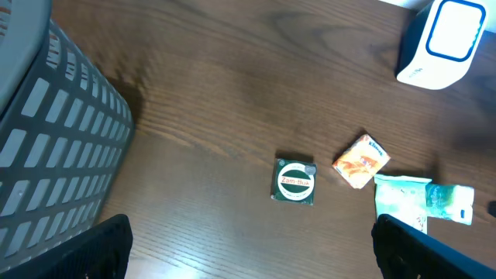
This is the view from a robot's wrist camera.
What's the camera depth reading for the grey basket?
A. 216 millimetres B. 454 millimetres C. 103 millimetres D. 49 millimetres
A.
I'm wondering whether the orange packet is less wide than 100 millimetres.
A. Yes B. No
A.
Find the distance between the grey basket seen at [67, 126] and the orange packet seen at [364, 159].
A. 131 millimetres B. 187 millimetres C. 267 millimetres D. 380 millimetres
D.
